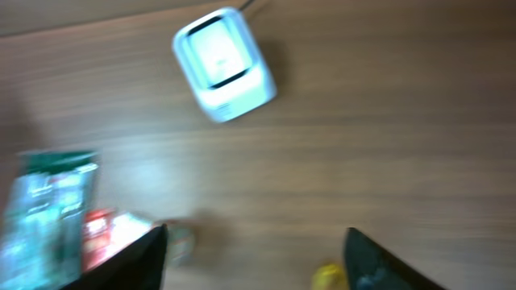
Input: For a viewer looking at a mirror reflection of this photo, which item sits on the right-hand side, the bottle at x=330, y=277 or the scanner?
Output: the scanner
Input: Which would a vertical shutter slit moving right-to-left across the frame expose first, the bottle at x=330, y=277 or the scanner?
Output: the bottle
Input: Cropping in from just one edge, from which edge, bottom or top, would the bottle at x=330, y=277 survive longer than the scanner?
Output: top
